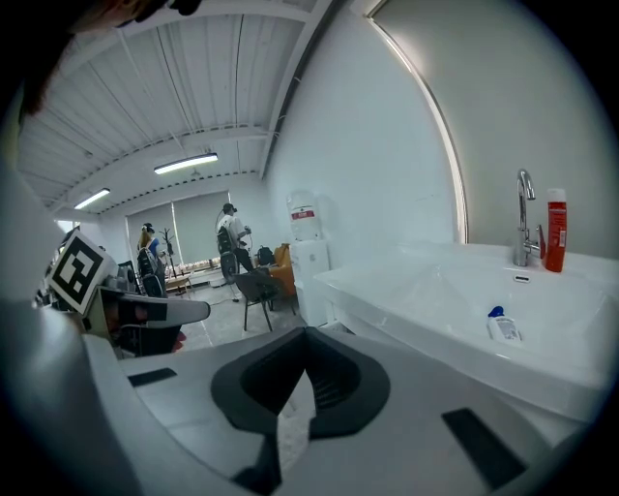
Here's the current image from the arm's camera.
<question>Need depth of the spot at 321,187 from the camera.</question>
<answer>Approx. 128 cm.</answer>
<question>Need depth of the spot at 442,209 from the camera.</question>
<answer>Approx. 47 cm.</answer>
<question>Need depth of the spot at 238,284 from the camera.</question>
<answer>Approx. 132 cm.</answer>
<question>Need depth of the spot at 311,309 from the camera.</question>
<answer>Approx. 132 cm.</answer>
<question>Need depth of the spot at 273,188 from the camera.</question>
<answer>Approx. 290 cm.</answer>
